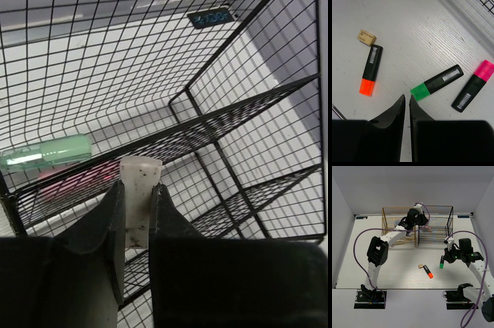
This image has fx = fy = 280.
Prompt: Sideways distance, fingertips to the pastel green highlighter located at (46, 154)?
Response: The lateral move that lines the hand up with the pastel green highlighter located at (46, 154) is 10.7 cm to the left.

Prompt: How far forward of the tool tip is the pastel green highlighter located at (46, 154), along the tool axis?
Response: Moving straight along its axis, the tool tip reaches the level of the pastel green highlighter located at (46, 154) after 10.9 cm.

